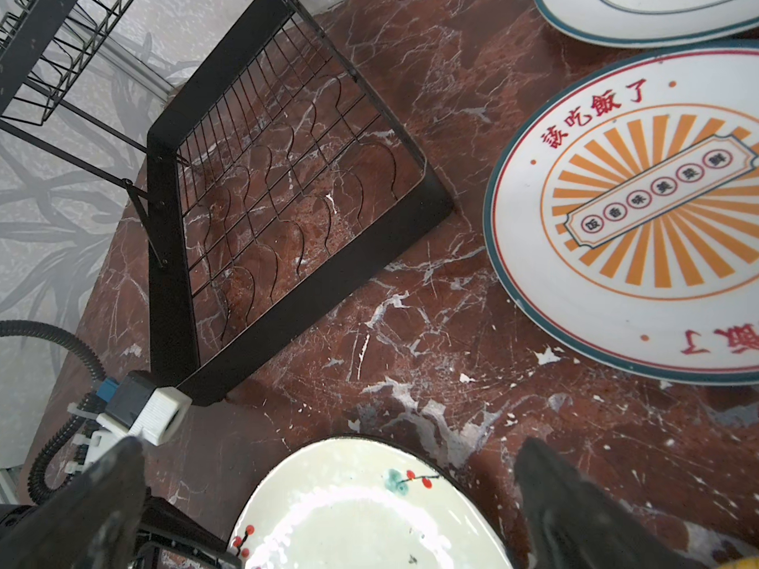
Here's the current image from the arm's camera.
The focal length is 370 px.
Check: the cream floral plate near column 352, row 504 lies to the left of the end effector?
No.

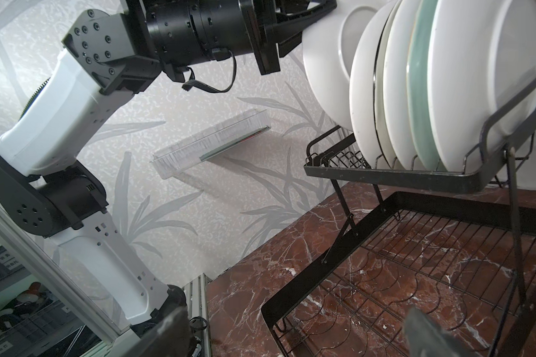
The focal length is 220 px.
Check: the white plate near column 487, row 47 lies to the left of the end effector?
No.

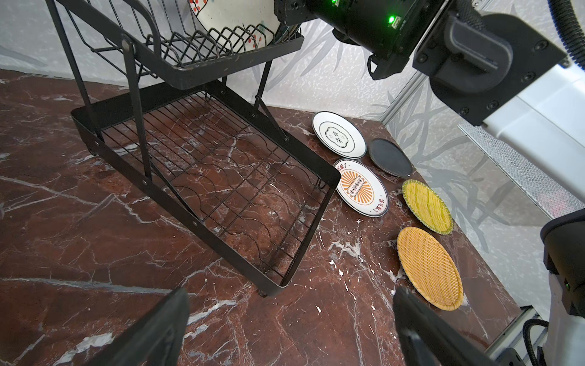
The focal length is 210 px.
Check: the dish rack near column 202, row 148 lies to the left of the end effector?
Yes.

